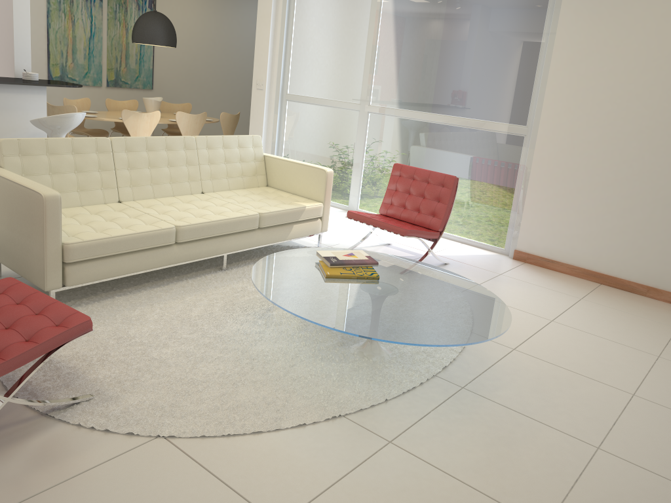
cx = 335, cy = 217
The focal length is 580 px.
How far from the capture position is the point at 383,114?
21.3 ft

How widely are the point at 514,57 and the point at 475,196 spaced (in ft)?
4.54

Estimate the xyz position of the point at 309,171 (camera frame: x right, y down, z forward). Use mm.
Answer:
(-234, -417, 5251)

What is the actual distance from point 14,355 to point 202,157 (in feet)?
9.62

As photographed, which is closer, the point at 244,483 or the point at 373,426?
the point at 244,483

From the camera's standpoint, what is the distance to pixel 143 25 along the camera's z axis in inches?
303

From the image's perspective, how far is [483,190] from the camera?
19.2 ft

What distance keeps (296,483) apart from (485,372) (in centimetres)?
146

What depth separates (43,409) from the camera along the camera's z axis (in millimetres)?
2530

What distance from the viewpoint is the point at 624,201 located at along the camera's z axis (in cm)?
497

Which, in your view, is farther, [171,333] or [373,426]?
[171,333]

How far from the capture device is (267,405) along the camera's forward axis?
274cm

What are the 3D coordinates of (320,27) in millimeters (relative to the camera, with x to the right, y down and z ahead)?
(-183, -2265, 6909)

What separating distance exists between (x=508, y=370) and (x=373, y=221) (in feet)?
6.33

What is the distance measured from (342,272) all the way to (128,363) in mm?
1262

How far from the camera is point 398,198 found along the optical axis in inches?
212

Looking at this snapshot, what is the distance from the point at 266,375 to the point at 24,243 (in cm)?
170

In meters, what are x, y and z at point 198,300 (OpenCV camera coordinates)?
(-0.91, 0.55, 3.86)

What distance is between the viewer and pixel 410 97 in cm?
625

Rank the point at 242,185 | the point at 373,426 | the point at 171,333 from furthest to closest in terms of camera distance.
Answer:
the point at 242,185 → the point at 171,333 → the point at 373,426

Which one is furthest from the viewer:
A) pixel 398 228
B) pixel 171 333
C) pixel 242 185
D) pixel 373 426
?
pixel 242 185

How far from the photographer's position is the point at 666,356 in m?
3.78
